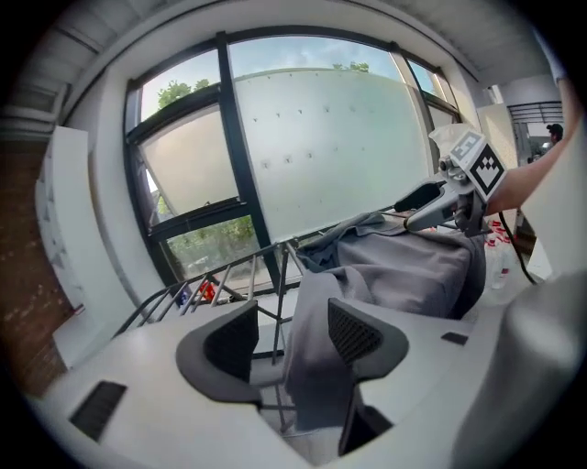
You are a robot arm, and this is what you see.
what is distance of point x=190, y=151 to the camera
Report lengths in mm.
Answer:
768 mm.
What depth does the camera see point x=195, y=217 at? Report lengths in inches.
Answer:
31.1 in.
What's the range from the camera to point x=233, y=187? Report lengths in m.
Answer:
0.882 m.
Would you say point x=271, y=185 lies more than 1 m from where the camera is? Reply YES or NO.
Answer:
NO.
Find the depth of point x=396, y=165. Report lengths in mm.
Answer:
897 mm.
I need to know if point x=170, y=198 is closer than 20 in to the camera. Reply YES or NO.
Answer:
NO.
